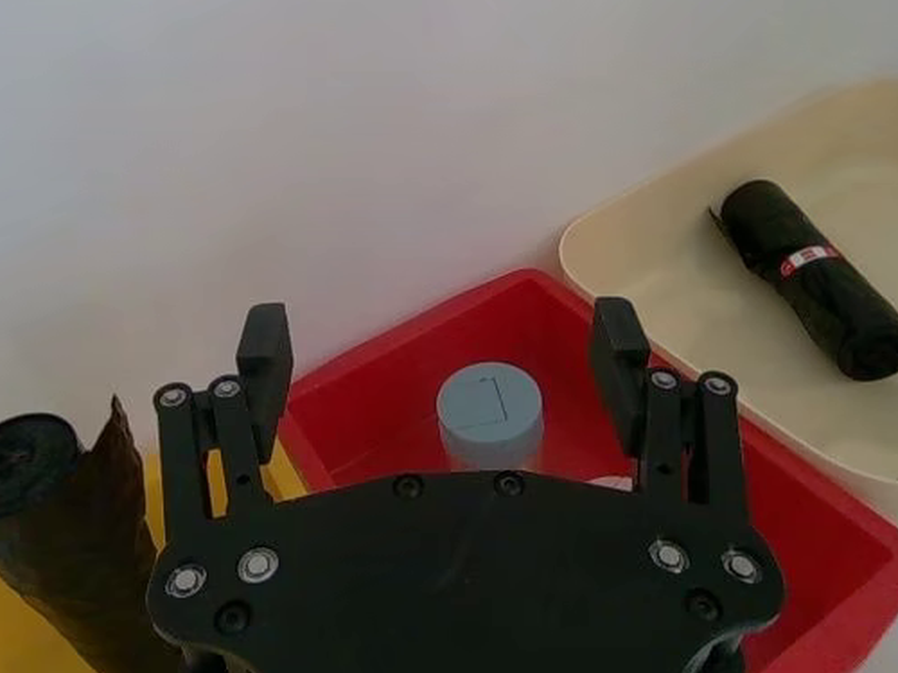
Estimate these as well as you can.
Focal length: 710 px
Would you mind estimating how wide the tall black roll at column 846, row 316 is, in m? 0.044 meters
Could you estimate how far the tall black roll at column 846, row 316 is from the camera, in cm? 40.9 centimeters
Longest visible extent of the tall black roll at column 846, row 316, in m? 0.159 meters
